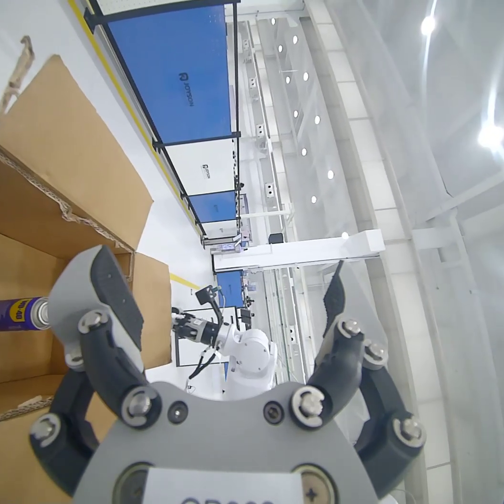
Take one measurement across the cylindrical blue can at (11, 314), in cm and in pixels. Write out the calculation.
Physical size ≈ 4.2 cm
Endpoints: (10, 299), (13, 331)
Size in the image = √((13 - 10)² + (331 - 299)²) = 32 px
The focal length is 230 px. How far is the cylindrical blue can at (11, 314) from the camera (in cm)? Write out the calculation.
Depth = focal length × physical size / size in the image = 230 × 4.2 / 32 = 30.2 cm
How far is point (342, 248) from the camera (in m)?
6.47
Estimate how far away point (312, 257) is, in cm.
659.1
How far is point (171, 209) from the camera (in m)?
3.59
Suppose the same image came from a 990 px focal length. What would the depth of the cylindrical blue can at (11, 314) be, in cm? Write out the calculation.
Depth = focal length × physical size / size in the image = 990 × 4.2 / 32 = 129.9 cm
